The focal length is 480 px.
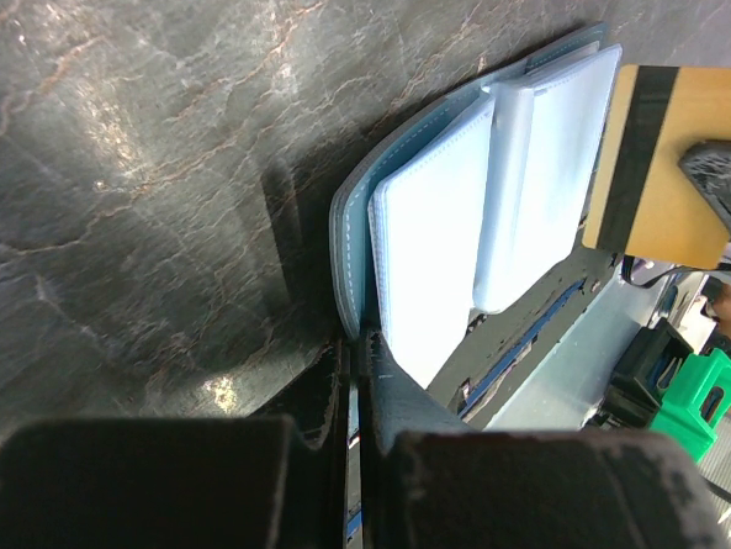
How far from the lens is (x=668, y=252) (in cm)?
20.6

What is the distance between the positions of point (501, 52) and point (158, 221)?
0.386ft

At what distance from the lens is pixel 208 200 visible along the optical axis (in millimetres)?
97

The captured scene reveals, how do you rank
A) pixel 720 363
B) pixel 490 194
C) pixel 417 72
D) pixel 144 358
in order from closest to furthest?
pixel 144 358, pixel 417 72, pixel 490 194, pixel 720 363

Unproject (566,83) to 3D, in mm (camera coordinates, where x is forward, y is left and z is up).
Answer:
(153, -64, 61)

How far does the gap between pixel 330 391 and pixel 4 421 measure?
0.193 ft

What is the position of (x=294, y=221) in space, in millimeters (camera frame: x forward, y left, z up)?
(117, 17, 13)

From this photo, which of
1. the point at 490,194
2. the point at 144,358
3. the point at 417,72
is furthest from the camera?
the point at 490,194

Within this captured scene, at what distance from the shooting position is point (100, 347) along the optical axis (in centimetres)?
9.3

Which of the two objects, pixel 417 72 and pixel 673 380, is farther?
pixel 673 380

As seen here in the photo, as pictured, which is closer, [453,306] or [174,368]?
[174,368]

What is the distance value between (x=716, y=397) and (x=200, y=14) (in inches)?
35.02

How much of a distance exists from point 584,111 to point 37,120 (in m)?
0.170

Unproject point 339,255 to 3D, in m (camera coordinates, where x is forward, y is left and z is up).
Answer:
(0.118, 0.006, 0.005)

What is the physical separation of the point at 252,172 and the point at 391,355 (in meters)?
0.053

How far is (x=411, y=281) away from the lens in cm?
13.6

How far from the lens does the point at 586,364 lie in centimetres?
53.3

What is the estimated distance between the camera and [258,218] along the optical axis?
0.108 meters

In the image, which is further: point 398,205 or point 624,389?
point 624,389

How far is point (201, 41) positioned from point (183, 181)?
25 millimetres

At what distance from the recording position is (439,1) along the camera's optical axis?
0.395ft

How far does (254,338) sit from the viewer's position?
0.125 m

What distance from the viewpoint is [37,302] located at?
0.081m
